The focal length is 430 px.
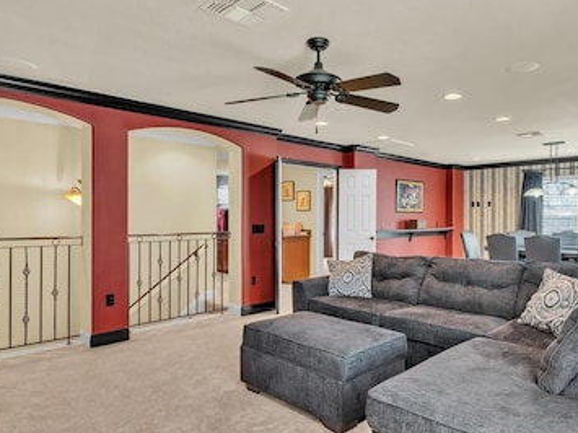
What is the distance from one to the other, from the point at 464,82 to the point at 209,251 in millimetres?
5182

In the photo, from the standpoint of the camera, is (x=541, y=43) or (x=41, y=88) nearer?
(x=541, y=43)

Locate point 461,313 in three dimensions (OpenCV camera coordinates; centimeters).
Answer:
(142, 79, 335)

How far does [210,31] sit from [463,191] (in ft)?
26.9

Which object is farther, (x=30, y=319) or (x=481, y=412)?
(x=30, y=319)

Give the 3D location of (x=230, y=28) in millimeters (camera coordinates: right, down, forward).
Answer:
(-344, -1173, 2757)

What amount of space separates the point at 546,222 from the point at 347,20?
24.7 feet

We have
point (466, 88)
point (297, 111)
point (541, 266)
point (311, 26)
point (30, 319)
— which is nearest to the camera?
point (311, 26)

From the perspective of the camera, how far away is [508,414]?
5.28 feet

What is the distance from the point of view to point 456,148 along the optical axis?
7161mm

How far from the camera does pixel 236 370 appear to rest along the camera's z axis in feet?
11.9

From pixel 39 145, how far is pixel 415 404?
5.92 meters

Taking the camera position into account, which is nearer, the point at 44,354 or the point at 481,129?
the point at 44,354

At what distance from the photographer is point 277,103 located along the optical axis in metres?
4.54

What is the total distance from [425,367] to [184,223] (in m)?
5.42

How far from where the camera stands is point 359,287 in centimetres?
407

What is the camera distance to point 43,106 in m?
4.29

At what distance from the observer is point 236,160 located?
572 centimetres

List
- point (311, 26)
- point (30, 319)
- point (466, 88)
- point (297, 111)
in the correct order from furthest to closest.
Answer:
point (30, 319)
point (297, 111)
point (466, 88)
point (311, 26)

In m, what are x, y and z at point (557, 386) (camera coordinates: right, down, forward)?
(1.19, 0.76, 1.75)

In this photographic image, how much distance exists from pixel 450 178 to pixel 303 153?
4591 millimetres

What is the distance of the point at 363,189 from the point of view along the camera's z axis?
270 inches

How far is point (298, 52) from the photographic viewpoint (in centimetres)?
306
